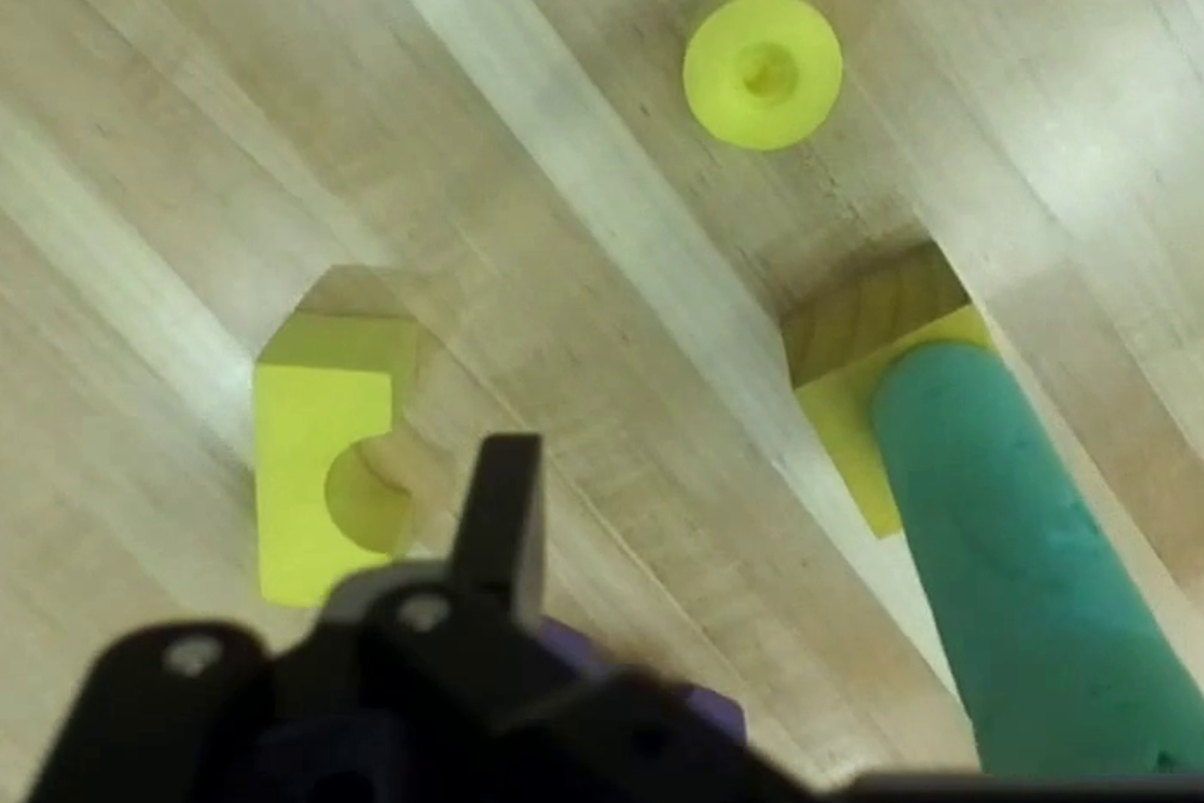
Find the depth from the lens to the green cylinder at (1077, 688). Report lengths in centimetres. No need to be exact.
about 20 cm
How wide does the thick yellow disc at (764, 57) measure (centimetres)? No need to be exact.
about 4 cm
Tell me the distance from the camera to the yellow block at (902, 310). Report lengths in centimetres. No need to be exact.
about 33 cm
